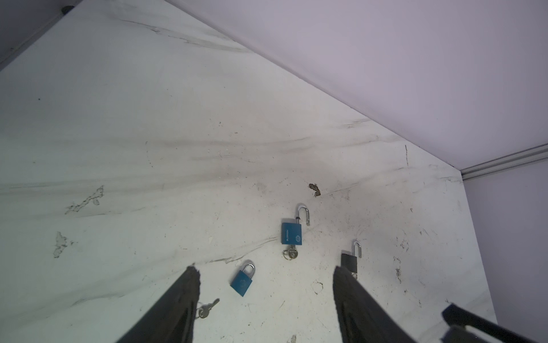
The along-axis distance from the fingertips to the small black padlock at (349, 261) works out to 19.5 centimeters.
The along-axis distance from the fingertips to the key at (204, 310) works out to 9.7 centimeters.
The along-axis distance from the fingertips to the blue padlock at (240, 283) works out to 12.4 centimeters.
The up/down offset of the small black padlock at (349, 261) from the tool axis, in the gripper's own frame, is 22.9 centimeters down.
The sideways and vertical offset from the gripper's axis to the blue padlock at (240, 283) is 4.0 centimeters to the left and 18.4 centimeters down.
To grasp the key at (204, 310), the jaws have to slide left.
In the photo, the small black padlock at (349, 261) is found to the right of the gripper.
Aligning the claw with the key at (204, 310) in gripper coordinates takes 8.8 centimeters to the left and 19.7 centimeters down.
